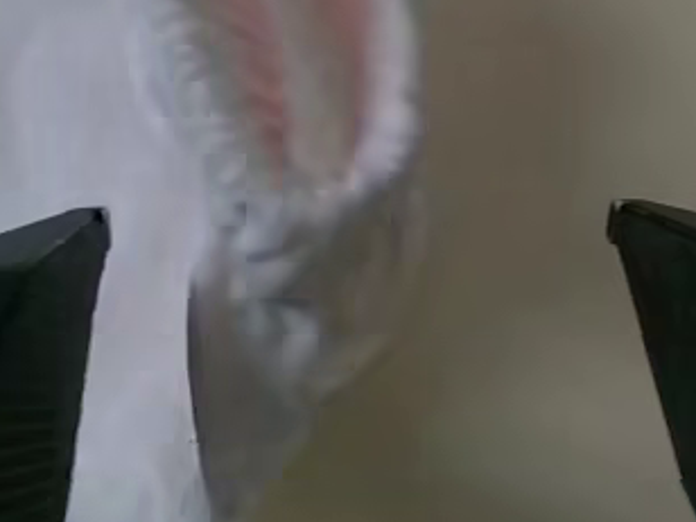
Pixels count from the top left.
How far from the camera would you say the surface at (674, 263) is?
That's 90 mm.
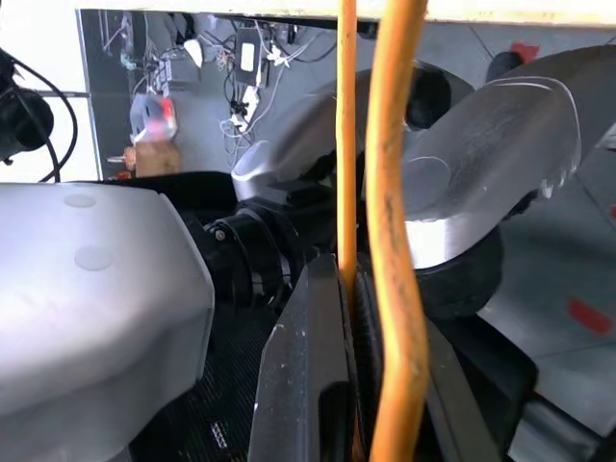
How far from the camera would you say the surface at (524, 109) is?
That's 273 mm.
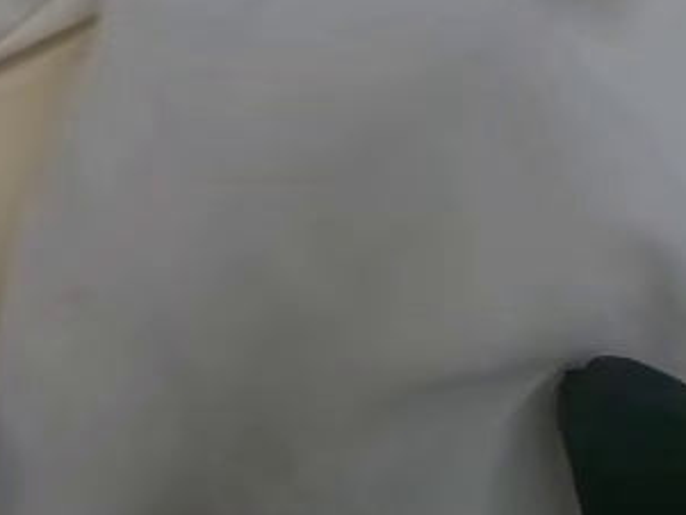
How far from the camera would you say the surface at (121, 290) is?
That's 81 mm.
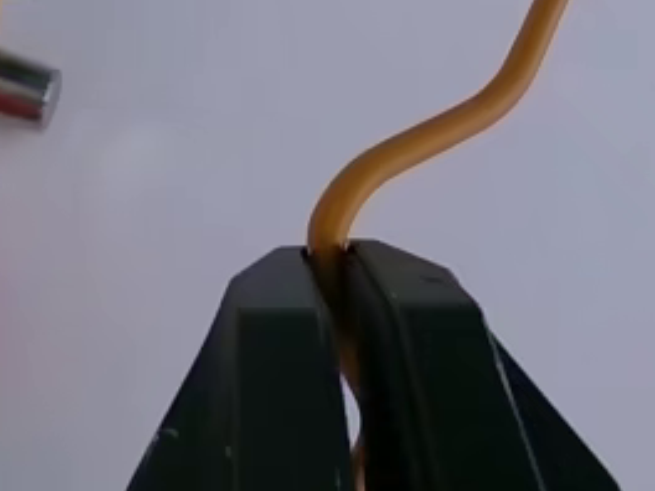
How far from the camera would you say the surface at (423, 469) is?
That's 67 mm.
